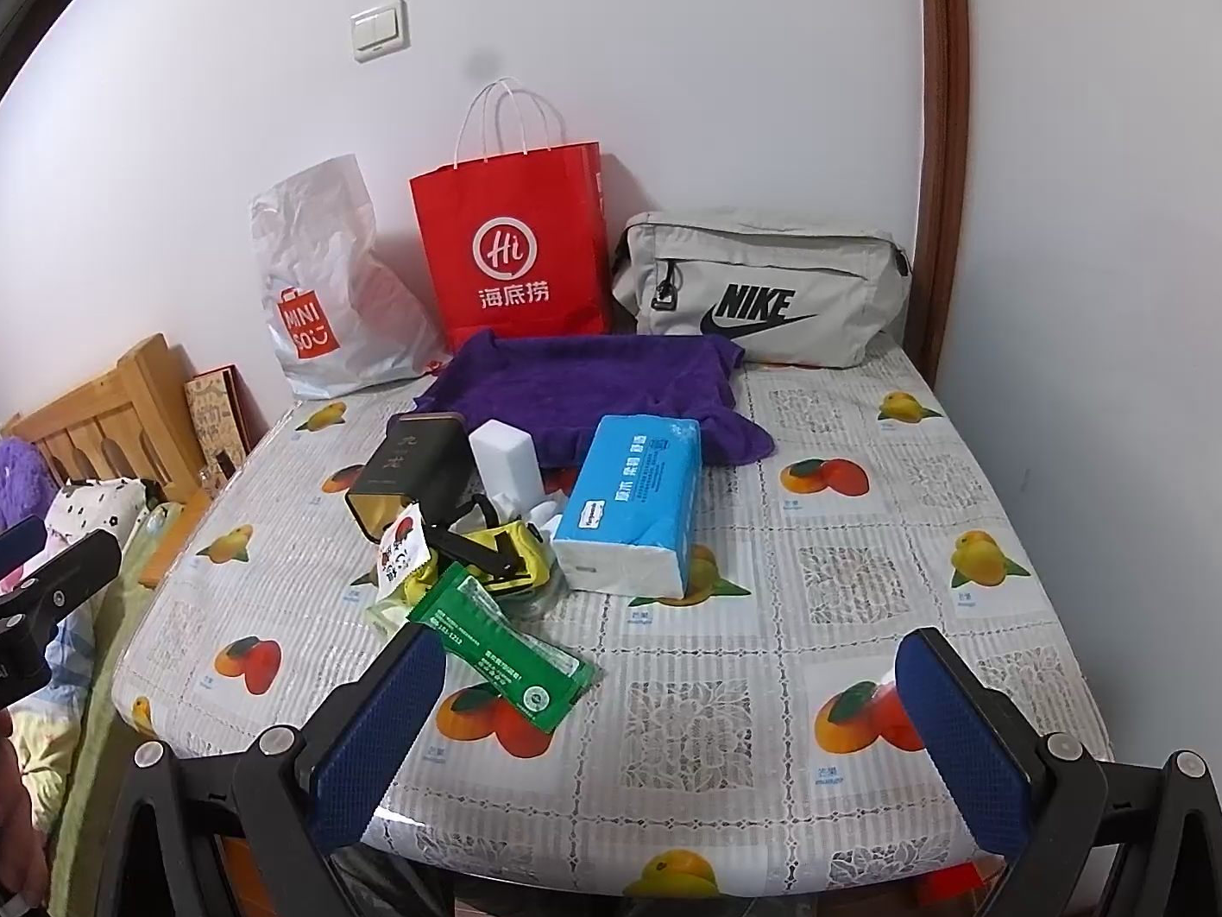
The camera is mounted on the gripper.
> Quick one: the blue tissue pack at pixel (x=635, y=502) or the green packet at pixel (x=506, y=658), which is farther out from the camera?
The blue tissue pack sits farther back.
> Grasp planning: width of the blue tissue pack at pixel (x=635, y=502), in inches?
roughly 3.7 in
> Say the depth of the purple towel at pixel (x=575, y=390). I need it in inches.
Somewhere near 24.2 in.
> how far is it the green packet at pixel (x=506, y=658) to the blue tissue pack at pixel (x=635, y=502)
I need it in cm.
I get 14.1 cm.
